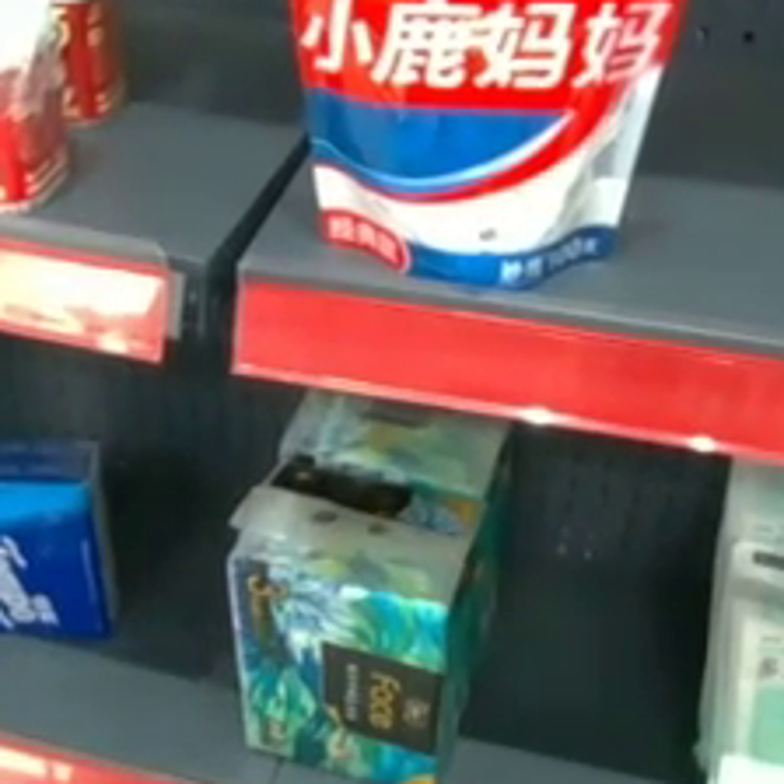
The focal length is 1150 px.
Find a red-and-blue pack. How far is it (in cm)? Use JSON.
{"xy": [491, 1], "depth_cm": 40.7}
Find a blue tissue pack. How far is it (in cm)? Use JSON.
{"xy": [22, 586], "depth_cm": 78.1}
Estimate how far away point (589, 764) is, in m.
0.752
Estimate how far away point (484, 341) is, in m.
0.453
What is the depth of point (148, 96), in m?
0.585
